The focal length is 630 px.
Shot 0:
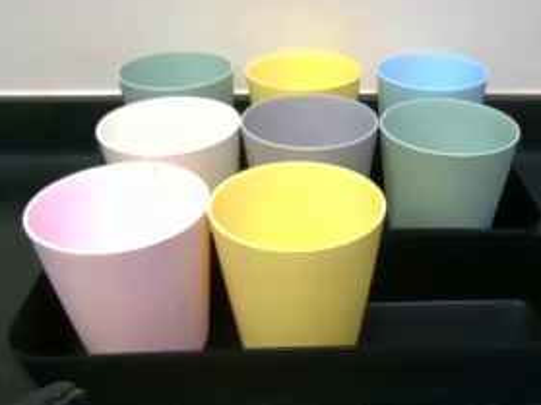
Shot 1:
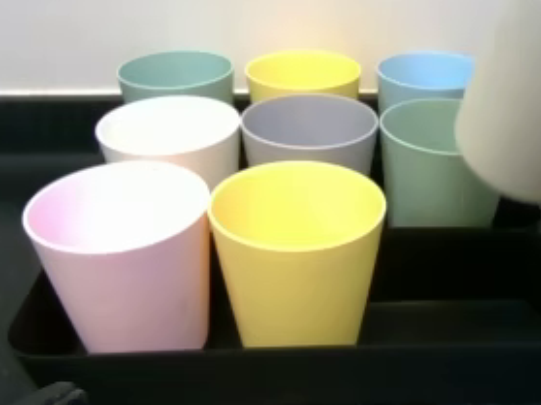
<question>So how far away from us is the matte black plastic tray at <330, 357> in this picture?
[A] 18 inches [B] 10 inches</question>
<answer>B</answer>
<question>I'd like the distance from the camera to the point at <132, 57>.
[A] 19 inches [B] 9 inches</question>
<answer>A</answer>
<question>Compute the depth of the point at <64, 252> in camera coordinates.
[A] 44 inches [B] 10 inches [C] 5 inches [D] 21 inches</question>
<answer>B</answer>
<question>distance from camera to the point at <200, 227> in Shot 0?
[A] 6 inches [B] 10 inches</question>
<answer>B</answer>
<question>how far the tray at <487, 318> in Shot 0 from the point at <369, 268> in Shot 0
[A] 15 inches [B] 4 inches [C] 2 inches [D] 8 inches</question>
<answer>B</answer>
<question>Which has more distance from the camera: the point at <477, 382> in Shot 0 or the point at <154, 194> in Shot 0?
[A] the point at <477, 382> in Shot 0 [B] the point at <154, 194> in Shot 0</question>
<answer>B</answer>
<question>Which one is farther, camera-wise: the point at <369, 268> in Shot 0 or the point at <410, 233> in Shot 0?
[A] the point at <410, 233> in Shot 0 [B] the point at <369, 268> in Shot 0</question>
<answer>A</answer>
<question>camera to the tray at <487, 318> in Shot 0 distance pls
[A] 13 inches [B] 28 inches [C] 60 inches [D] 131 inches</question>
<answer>A</answer>
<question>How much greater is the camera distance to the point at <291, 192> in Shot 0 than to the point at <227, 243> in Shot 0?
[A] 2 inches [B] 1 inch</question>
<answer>A</answer>
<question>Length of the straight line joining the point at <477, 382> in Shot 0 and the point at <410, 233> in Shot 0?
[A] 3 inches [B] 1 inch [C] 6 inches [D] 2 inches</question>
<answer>A</answer>
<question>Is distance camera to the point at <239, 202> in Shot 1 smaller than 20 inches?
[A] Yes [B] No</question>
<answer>A</answer>
